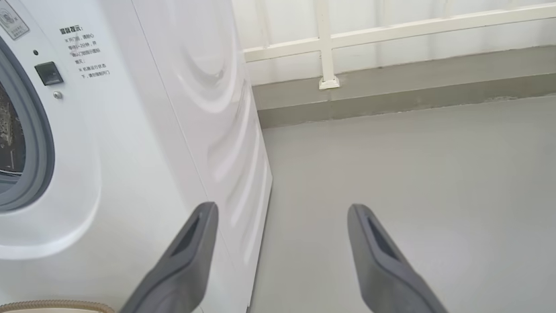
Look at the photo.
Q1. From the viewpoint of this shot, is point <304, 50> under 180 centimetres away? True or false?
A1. True

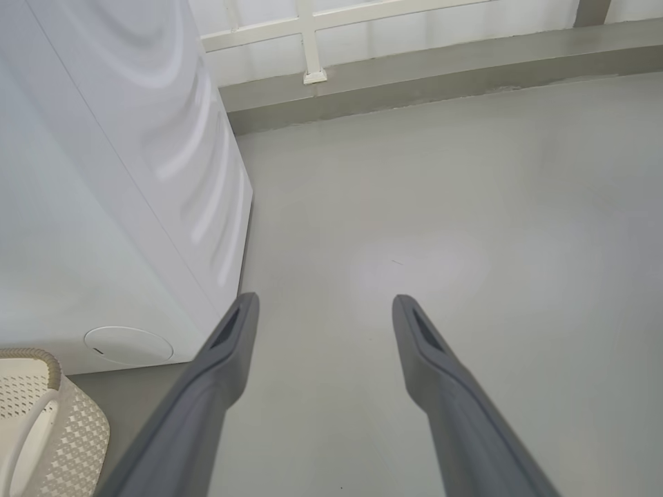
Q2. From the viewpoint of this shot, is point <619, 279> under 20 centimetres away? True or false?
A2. False

